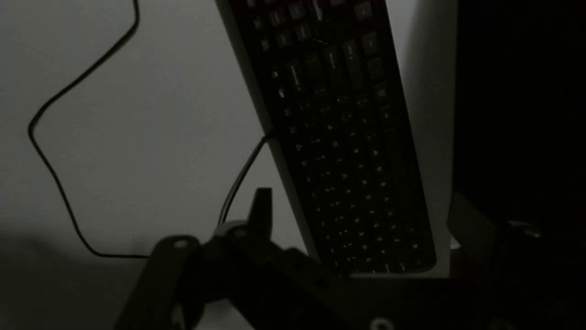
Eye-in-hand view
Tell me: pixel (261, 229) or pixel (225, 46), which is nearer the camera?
pixel (261, 229)
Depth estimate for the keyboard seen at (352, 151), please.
35.6 centimeters
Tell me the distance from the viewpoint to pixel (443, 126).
36.5 centimeters
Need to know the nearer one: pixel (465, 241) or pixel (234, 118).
pixel (465, 241)
